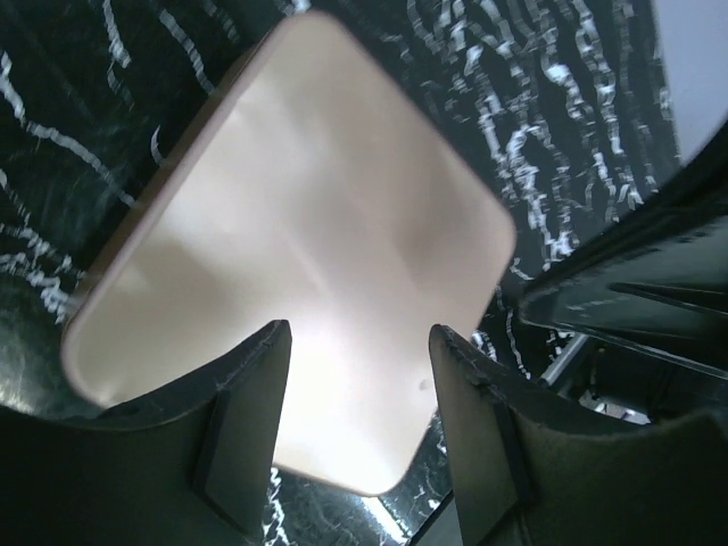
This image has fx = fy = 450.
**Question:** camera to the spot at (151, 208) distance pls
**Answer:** The spot at (151, 208) sits about 0.162 m away.

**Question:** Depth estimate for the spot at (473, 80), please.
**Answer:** 0.327 m.

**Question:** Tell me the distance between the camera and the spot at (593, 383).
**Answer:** Estimated at 0.444 m.

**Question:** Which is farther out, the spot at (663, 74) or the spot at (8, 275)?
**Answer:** The spot at (663, 74).

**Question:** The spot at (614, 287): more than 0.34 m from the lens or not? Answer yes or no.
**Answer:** No

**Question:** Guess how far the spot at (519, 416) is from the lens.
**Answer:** Its depth is about 0.072 m.

